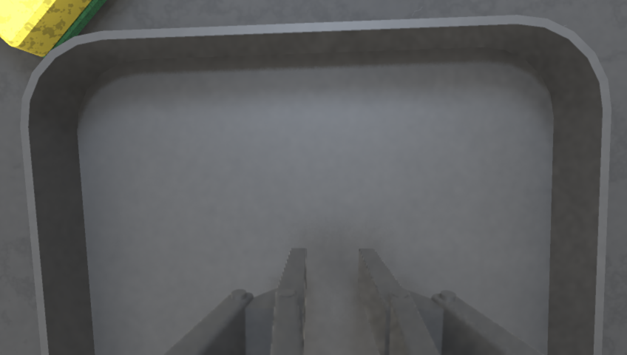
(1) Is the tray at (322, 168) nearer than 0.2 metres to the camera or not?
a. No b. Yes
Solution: b
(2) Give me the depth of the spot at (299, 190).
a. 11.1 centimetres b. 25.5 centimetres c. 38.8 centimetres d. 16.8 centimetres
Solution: d
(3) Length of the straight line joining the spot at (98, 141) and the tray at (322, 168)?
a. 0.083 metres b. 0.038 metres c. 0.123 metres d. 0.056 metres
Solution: c
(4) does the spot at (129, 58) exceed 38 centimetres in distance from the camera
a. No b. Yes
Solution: a
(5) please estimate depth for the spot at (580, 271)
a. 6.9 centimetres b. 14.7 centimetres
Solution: b
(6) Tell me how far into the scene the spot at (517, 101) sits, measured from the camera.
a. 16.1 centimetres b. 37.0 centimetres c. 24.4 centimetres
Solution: a
